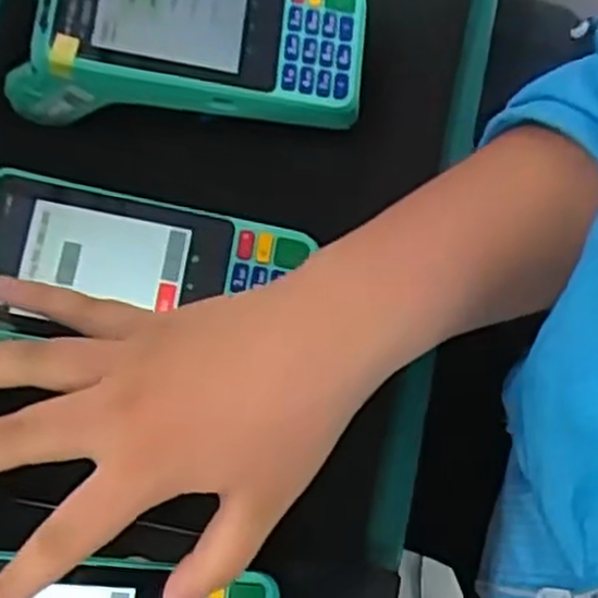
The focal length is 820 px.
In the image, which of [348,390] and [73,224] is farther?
[73,224]

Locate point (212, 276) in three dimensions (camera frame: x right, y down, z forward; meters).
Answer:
(-0.038, -0.010, 0.373)

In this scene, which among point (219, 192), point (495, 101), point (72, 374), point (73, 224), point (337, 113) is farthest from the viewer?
point (495, 101)

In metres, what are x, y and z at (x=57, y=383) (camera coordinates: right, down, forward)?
(-0.087, 0.031, 0.303)

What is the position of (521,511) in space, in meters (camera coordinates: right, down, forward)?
(0.111, 0.107, 0.395)

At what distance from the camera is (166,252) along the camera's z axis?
375 millimetres

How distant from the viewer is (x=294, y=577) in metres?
0.351

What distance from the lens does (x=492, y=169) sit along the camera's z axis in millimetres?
342

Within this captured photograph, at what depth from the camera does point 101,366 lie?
30.1cm

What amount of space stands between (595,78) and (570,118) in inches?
0.92

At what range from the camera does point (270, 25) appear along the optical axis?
420mm

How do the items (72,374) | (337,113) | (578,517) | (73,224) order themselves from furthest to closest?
(337,113), (73,224), (72,374), (578,517)

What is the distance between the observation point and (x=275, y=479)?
0.281 m

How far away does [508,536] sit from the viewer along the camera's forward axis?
0.417 m

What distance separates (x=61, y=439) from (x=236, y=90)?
193mm

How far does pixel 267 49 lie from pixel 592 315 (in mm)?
226

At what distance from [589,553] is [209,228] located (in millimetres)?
215

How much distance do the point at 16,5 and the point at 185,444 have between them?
0.297 m

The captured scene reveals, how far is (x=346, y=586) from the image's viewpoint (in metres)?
0.351

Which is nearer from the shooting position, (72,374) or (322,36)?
(72,374)

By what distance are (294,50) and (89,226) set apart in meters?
0.132

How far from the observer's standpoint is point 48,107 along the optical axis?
1.407 ft

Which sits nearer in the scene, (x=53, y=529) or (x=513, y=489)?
(x=53, y=529)
